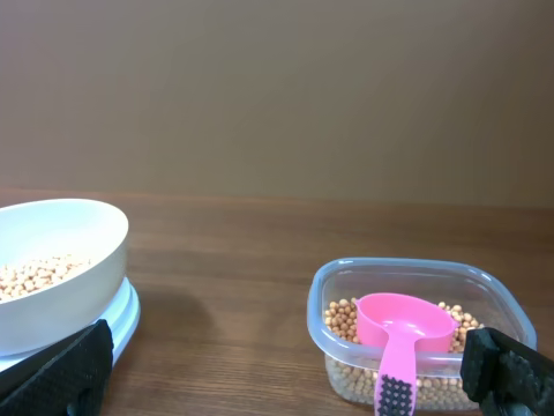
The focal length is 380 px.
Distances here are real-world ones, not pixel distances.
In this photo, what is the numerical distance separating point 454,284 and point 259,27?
1.384ft

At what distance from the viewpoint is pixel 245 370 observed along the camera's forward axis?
0.319m

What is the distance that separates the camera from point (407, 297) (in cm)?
31.2

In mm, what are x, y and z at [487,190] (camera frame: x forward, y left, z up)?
(591, -343, 29)

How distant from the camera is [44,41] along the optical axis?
0.570 meters

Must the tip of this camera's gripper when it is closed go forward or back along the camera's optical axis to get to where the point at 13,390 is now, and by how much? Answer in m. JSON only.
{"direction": "back", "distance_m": 0.030}

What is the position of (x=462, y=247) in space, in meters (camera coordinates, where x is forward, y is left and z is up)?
(0.489, -0.249, -0.053)

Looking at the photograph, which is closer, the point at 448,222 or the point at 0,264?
the point at 0,264

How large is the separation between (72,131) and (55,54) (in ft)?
0.385

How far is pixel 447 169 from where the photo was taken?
0.584m

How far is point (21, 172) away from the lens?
674mm

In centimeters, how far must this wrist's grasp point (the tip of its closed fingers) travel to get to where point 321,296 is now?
20.8

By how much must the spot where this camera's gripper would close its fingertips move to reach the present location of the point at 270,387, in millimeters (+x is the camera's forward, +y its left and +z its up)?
(207, 9, -110)

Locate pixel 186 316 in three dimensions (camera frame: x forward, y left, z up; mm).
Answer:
(380, 90, -108)

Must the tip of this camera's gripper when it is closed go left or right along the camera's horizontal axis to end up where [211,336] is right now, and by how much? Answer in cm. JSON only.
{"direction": "left", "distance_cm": 6.5}

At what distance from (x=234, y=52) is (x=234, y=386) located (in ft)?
1.453

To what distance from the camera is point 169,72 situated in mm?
569

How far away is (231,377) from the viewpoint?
1.024ft

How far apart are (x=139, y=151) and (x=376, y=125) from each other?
0.389 metres

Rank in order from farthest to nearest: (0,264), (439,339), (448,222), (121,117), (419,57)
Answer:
(121,117) > (448,222) > (419,57) > (0,264) > (439,339)

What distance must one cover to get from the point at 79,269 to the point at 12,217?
8.7 centimetres

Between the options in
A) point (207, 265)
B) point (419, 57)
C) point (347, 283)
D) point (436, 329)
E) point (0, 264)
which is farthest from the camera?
point (419, 57)

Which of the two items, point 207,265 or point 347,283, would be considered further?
point 207,265

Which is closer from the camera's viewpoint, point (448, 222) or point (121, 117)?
point (448, 222)

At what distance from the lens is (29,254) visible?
38.0 centimetres

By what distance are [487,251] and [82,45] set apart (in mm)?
649

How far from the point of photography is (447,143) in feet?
1.860
